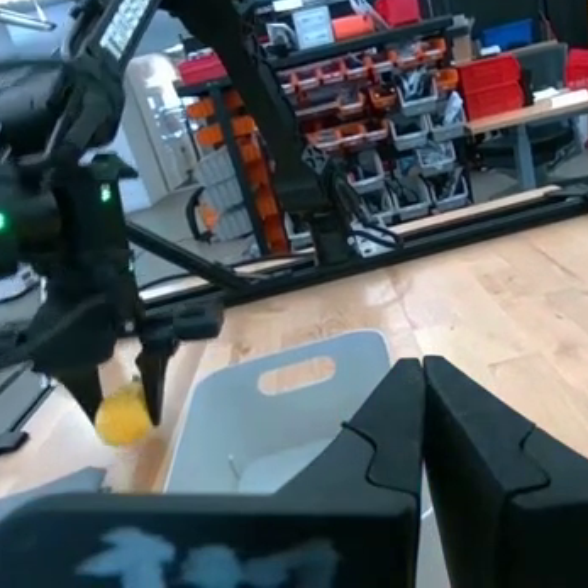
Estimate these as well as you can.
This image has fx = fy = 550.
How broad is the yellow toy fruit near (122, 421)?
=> 4.0 cm or so.
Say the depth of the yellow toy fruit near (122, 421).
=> It's about 44.4 cm away.
